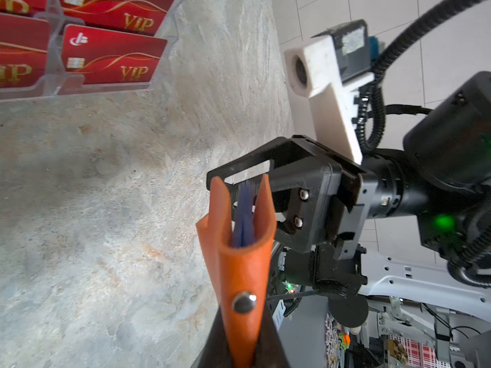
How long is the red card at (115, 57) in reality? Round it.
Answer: 8 cm
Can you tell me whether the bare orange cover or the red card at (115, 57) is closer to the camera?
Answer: The bare orange cover
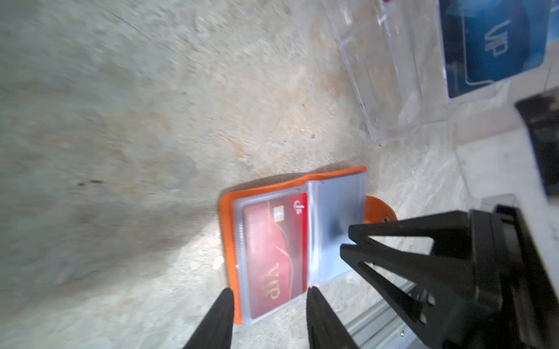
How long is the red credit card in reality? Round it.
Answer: 8 cm
